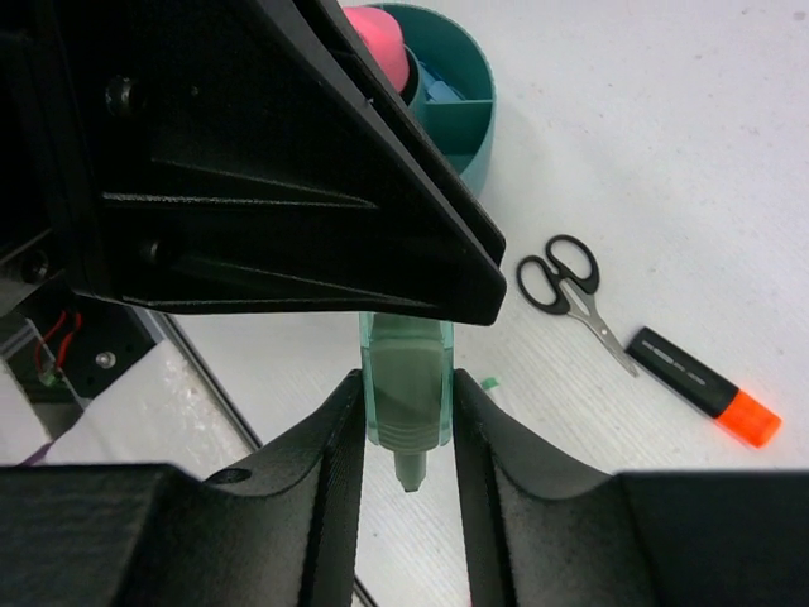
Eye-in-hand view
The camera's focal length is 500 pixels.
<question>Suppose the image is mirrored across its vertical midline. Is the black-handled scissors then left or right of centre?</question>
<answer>Left</answer>
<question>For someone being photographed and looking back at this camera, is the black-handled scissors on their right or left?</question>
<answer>Left</answer>
